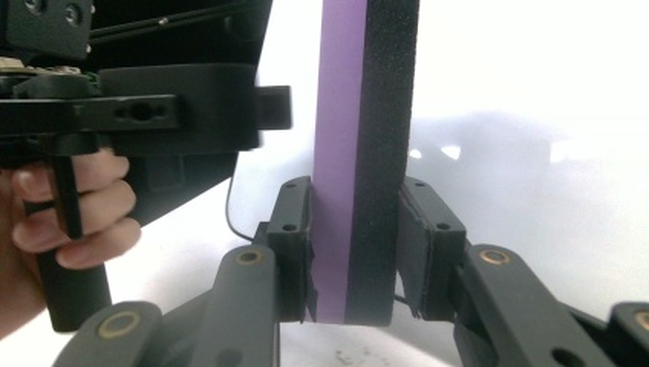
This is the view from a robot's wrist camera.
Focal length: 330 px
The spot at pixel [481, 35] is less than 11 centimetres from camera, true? No.
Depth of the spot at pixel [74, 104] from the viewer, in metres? 0.078
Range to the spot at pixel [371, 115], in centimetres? 8.5
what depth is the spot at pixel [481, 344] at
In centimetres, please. 6.3
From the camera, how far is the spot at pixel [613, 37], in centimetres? 13.0
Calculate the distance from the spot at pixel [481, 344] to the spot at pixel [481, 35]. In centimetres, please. 15.8
